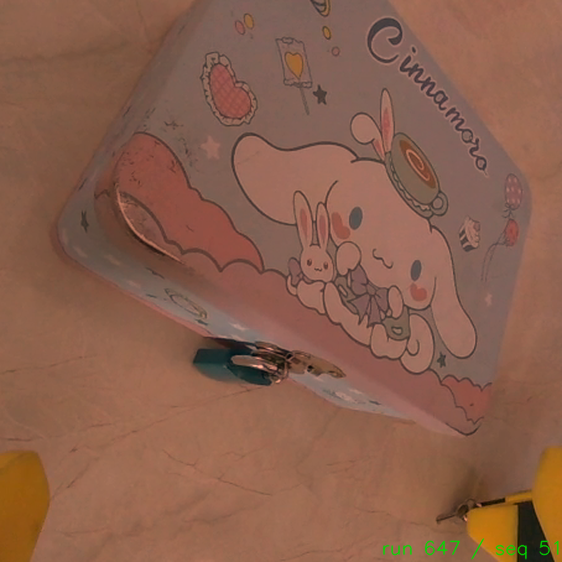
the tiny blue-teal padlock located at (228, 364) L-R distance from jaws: Left by 22 mm.
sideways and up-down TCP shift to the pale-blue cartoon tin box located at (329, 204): Right by 14 mm, then up by 29 mm.
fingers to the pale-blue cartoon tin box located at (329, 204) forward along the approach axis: 82 mm.
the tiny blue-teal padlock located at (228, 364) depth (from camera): 188 mm.
